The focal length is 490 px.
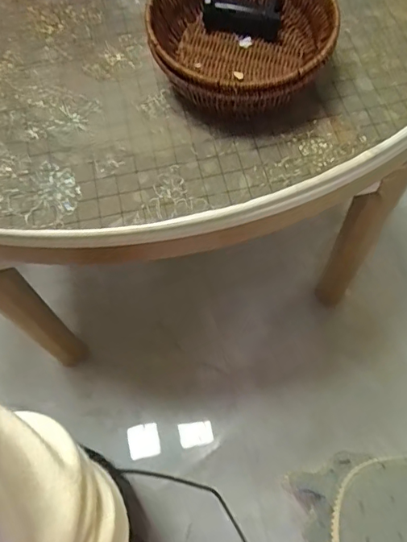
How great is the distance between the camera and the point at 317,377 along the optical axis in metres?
1.27

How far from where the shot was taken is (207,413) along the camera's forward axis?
1.27 m

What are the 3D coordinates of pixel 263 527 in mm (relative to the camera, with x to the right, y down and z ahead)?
(129, 555, 1062)

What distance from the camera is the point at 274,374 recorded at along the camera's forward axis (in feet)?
4.21

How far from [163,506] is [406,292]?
2.725 ft

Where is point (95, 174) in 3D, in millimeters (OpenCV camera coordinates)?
(-128, -115, 581)

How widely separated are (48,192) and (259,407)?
2.901ft

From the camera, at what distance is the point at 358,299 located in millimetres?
1338

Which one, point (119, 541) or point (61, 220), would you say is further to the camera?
point (61, 220)

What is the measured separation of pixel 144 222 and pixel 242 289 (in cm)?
83.6

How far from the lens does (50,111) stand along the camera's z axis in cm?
62.0

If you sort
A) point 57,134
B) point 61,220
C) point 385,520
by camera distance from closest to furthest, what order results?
1. point 61,220
2. point 57,134
3. point 385,520

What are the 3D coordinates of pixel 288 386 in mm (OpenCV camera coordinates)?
(221, 300, 1270)

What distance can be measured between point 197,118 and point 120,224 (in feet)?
0.58

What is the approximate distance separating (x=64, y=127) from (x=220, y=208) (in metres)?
0.23

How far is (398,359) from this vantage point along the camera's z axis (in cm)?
126.6

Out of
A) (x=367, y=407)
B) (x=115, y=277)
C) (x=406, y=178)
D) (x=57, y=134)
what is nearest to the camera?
(x=57, y=134)

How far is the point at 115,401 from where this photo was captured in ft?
4.13

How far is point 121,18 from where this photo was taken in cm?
70.7

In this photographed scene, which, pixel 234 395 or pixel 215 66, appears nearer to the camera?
pixel 215 66

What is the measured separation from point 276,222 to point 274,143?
0.10m

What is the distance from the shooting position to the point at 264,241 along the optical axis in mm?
1347

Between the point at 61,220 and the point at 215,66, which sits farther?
the point at 215,66
